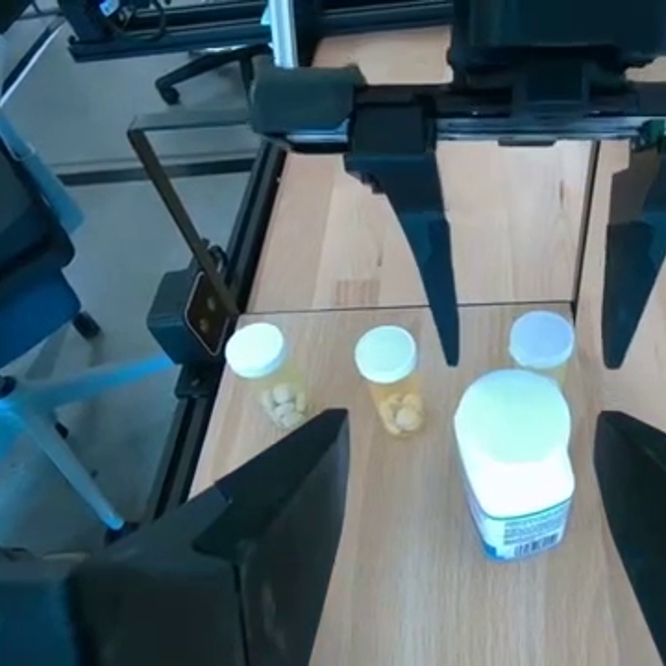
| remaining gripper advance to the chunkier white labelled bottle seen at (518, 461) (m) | 0.075 |
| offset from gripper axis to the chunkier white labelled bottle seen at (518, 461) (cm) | right: 2.2, then down: 5.6 |
